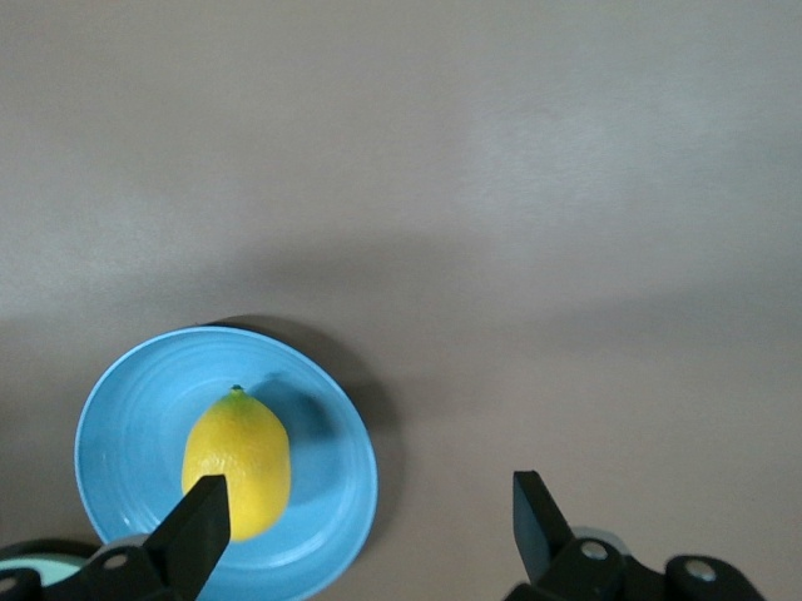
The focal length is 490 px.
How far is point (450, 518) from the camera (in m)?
0.331
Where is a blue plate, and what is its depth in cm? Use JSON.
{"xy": [125, 425], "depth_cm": 31.6}
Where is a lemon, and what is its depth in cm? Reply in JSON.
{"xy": [239, 461], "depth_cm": 26.6}
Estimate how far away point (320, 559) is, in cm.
32.0
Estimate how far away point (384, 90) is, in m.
0.287
